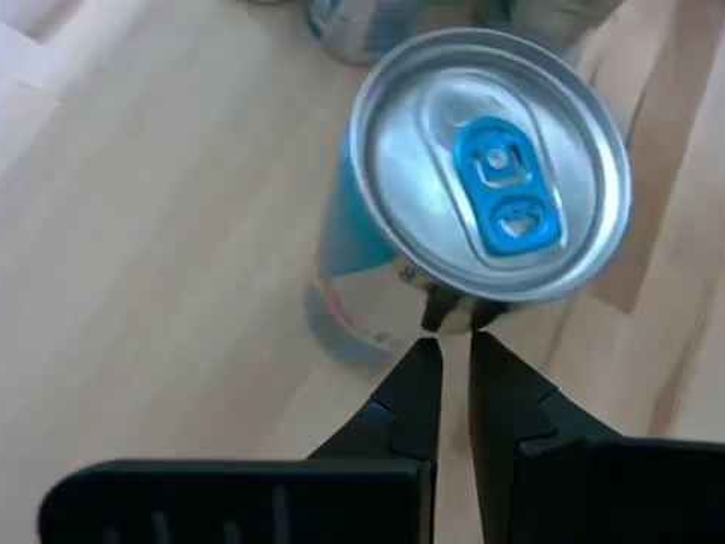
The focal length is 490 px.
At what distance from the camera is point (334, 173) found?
22.5 centimetres

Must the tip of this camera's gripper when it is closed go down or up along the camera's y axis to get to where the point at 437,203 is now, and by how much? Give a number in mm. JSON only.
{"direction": "up", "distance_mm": 32}

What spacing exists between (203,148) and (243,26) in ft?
0.210

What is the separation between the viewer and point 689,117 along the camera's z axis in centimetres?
32.4

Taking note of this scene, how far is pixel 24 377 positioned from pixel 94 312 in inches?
1.27

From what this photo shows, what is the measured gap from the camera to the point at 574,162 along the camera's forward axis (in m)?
0.088

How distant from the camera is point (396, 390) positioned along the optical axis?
0.076 metres

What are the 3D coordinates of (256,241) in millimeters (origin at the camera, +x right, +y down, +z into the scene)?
(-45, -13, 213)

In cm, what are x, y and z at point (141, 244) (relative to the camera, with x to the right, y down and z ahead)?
(-9.0, -1.1, 20.5)

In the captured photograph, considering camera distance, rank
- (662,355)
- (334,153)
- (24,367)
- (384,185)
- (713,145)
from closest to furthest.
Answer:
(384,185), (24,367), (334,153), (662,355), (713,145)

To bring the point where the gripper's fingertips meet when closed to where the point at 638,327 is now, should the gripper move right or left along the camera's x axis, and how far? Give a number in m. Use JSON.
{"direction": "right", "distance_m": 0.149}

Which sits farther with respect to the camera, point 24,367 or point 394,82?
point 24,367

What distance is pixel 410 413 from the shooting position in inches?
2.69

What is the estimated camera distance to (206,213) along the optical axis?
212 mm

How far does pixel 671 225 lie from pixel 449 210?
0.288m

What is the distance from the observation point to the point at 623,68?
0.323 meters

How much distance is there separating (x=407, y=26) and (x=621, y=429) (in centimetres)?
24.3

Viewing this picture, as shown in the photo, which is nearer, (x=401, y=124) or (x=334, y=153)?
(x=401, y=124)

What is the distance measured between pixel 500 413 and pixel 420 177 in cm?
4.1

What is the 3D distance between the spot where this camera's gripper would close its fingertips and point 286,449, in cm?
11.3

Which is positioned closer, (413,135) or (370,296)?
(413,135)

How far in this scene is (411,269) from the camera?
0.083m

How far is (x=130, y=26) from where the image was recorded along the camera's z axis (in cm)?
22.2

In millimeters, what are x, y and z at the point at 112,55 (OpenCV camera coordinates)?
(-108, -94, 218)

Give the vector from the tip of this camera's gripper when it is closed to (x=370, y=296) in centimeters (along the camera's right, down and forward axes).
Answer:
(-1.6, -1.4, 0.0)

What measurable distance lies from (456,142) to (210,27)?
0.189 meters

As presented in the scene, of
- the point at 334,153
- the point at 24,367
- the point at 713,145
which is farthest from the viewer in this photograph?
the point at 713,145
